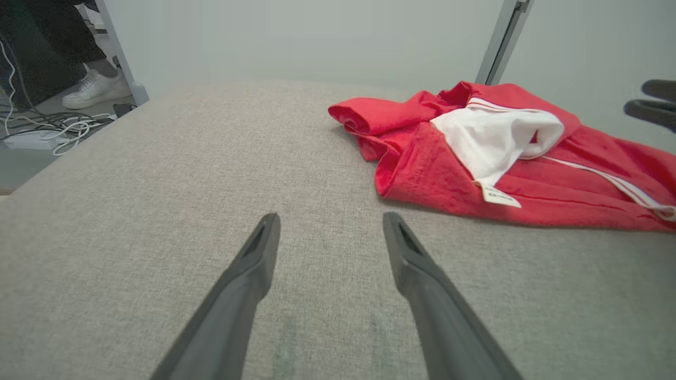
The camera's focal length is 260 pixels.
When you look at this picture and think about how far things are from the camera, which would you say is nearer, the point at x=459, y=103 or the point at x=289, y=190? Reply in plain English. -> Should be the point at x=289, y=190.
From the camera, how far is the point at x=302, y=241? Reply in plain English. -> About 180 millimetres from the camera.
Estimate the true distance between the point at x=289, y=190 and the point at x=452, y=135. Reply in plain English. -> 143 millimetres
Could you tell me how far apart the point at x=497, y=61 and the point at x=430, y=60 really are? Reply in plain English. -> Somewhere around 176 millimetres.
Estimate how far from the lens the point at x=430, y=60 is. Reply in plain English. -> Depth: 645 millimetres.
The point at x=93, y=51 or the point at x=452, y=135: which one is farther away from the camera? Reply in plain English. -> That would be the point at x=93, y=51.
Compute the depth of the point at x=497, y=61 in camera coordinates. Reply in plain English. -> Maybe 648 millimetres.
